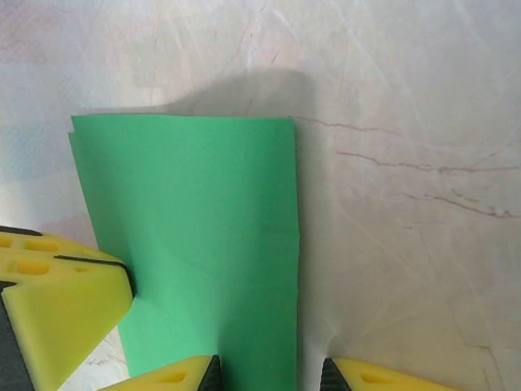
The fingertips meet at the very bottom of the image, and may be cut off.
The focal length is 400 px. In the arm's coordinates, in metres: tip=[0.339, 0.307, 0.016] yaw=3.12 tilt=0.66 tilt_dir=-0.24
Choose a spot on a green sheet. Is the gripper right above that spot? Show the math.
Green sheet: at (190, 195)
Spot straight below the gripper: (285, 366)
Gap right in the picture ≈ -0.028 m
Gap up in the picture ≈ 0.038 m
Picture right, in the arm's axes = (cos(yaw), sin(yaw)) = (cos(3.12), sin(3.12)) = (-1.000, 0.022)
Picture up, in the arm's axes = (-sin(yaw), cos(yaw)) = (-0.022, -1.000)
Move = gap right · picture right + gap up · picture up = -0.028 · (-1.000, 0.022) + 0.038 · (-0.022, -1.000) = (0.027, -0.039) m
Goal = tip + move = (0.339, 0.307) + (0.027, -0.039) = (0.366, 0.268) m
Length of the move = √(0.027² + (-0.039)²) = 0.047 m
Lined up (within 0.02 m)? 0.047 ≥ 0.02, so no
